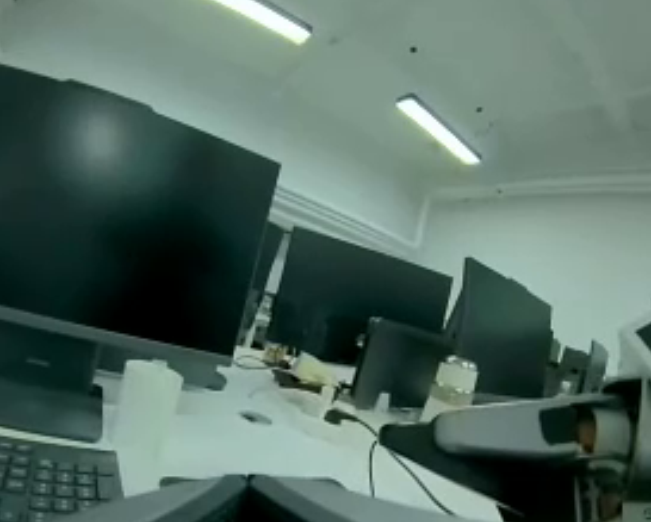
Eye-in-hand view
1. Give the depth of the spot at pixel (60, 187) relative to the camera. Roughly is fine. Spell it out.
thirty-seven centimetres
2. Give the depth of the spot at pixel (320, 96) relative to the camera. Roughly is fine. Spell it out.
four hundred ten centimetres
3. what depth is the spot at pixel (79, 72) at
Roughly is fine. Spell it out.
two hundred seventy centimetres
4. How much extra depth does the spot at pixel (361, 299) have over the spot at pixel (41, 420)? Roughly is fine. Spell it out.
eighty-six centimetres
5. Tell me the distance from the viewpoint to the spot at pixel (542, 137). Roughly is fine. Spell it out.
three hundred ninety-six centimetres
